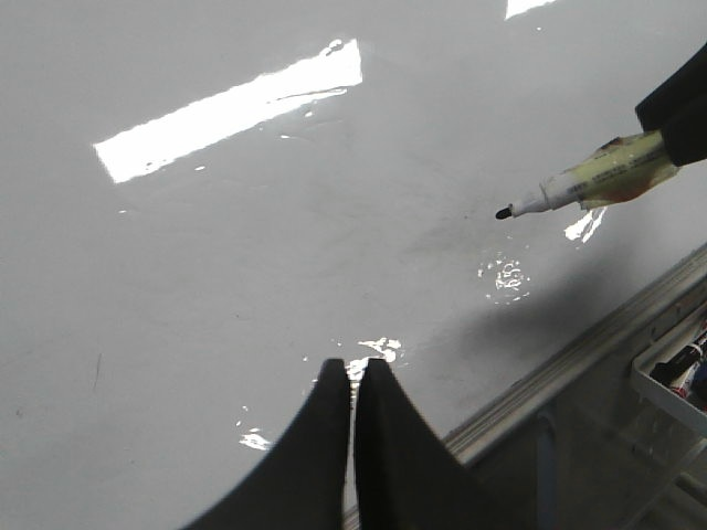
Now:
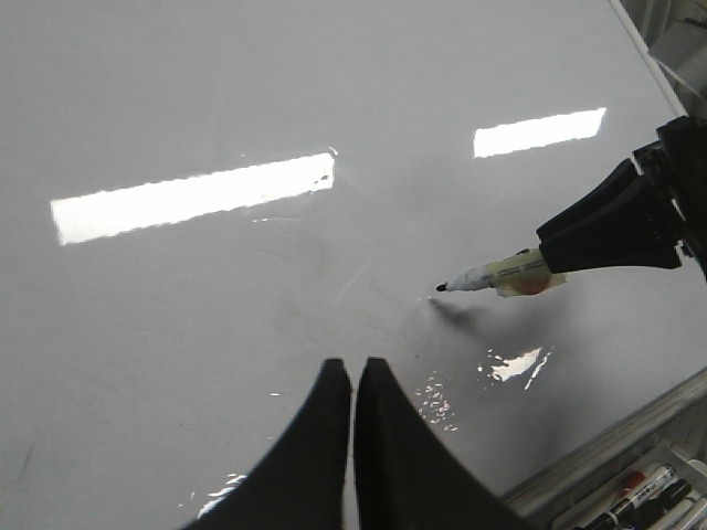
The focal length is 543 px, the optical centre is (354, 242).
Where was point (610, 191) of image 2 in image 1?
moved
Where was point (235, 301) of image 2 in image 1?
[267, 190]
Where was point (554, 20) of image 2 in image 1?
out of view
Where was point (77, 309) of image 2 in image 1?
[111, 221]
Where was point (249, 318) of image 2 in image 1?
[284, 205]
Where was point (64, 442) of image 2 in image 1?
[129, 346]
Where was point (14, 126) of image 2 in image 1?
[2, 45]
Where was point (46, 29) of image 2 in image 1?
out of view
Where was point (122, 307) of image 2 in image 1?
[154, 213]
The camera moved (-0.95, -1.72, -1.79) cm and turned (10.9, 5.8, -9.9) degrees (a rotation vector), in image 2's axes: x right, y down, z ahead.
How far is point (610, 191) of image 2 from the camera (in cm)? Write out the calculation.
Match in image 1: it moved, so can't triangulate
Estimated depth: about 33.7 cm
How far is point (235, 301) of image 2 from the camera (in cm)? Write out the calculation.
Match in image 1: (267, 190)
Lens distortion: small
Without the rotation = (267, 190) rotated by (-10.9, -5.8, 9.9) degrees = (211, 274)
Disparity in y = 274 - 301 = -27 px
Pixels from centre = 274 - 242 = 32 px
Depth = (focal length * move down - pixels from centre * move ahead) / disparity = (543 * (-1.72) - 32 * (-1.79)) / (-27) = (-933.96 - (-57.28)) / (-27) = -876.68 / (-27) = 32.5 cm
